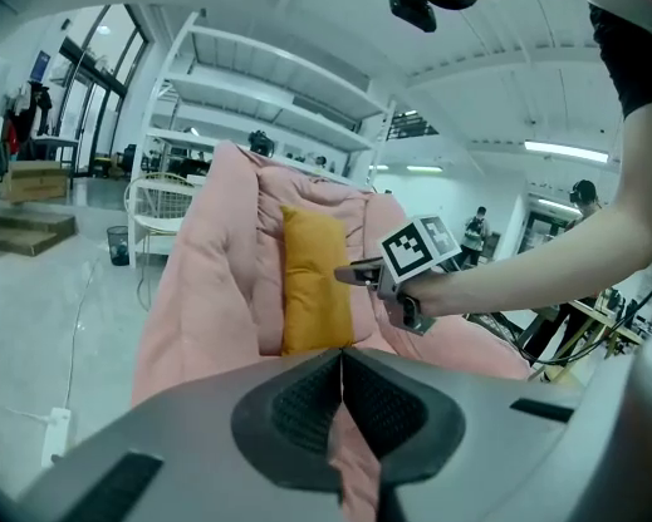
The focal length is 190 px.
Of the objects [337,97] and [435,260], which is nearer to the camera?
[435,260]

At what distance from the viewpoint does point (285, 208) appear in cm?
44.6

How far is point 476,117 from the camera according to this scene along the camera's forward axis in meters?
2.046

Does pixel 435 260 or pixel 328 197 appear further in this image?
pixel 328 197

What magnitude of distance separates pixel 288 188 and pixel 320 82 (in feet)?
5.420

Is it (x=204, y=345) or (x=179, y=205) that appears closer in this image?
(x=204, y=345)

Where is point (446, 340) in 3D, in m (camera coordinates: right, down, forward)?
(0.275, 0.189, 0.374)

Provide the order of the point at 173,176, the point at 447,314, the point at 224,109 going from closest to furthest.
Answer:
the point at 447,314
the point at 173,176
the point at 224,109

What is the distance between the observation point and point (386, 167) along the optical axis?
5.275 m

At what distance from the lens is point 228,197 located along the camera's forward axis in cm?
35.7

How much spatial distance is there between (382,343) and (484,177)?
16.449ft

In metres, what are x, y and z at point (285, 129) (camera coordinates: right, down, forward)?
(-0.462, -1.425, 1.804)

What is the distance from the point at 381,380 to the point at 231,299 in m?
0.281

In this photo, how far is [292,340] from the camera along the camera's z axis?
39.2 cm

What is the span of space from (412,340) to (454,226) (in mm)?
4753

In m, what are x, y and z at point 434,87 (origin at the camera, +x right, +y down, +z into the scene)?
(1.515, -2.525, 1.865)

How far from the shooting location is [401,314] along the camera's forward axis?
259 mm

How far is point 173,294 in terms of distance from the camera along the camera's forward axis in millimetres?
207

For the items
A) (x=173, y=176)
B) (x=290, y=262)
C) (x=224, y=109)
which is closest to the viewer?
(x=290, y=262)

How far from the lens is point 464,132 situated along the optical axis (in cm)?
264.2

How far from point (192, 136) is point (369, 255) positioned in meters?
1.460

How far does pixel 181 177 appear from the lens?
3.967ft

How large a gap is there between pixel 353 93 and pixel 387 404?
2091 millimetres
